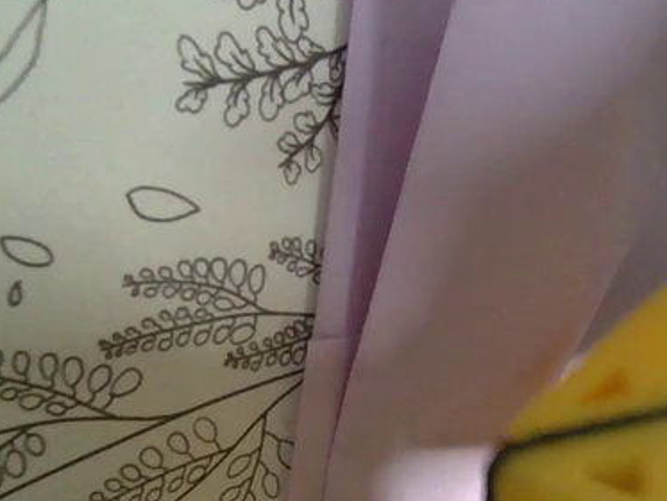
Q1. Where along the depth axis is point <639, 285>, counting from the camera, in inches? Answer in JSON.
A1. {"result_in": 4.2}

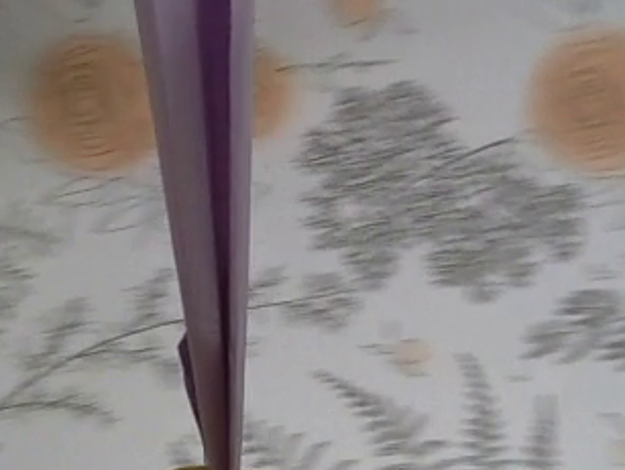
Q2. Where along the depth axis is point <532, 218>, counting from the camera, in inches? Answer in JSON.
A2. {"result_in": 9.6}

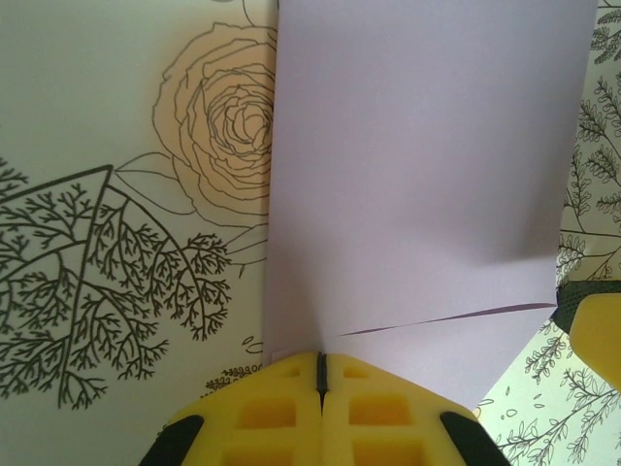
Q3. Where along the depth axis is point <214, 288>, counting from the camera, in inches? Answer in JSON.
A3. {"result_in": 3.2}

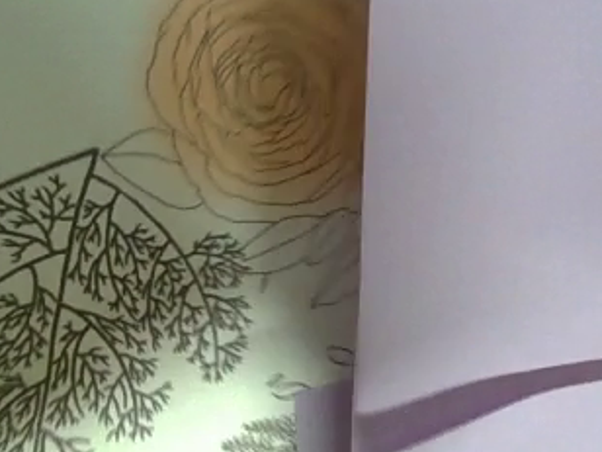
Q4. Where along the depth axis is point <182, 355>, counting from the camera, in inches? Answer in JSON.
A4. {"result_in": 4.7}

